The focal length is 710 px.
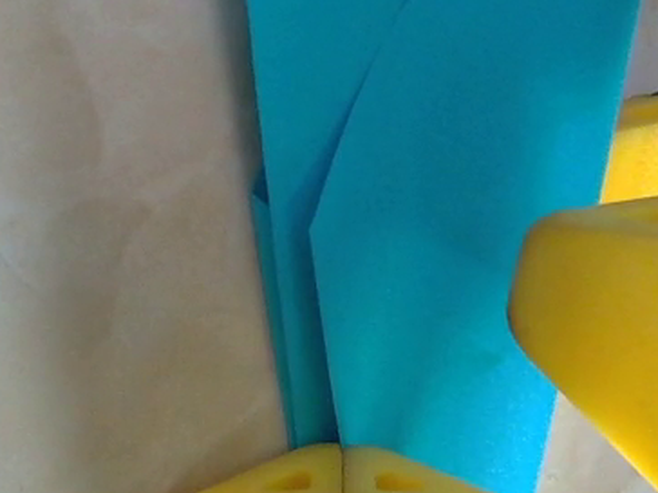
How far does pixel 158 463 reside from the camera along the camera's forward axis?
79 millimetres

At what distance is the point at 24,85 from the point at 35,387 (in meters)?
0.03

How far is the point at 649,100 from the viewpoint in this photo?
12.1 centimetres

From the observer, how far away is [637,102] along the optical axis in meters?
0.12

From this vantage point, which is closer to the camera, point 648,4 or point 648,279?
point 648,279

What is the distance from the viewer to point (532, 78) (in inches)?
3.62

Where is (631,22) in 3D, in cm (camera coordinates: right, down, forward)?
(4.1, -3.0, 9.5)

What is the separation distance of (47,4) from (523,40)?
57 mm

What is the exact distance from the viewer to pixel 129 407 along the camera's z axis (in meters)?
0.07

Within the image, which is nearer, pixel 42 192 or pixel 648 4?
pixel 42 192

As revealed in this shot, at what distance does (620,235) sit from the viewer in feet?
0.22

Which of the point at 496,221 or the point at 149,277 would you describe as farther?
the point at 496,221

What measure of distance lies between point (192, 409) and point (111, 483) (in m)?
0.01

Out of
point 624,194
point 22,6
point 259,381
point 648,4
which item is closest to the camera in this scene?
point 22,6

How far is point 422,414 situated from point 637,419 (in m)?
0.03

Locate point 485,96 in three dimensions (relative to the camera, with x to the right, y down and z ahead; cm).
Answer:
(2.0, -1.9, 9.0)

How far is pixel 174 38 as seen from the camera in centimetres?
7.2

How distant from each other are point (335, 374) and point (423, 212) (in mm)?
23

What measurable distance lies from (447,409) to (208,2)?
2.41 inches

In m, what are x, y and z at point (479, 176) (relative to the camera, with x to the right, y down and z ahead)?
(0.020, -0.009, 0.092)

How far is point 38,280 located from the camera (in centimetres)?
6.7

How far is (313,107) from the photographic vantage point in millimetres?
80

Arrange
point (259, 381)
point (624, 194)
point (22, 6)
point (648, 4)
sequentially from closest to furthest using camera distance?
point (22, 6) < point (259, 381) < point (624, 194) < point (648, 4)
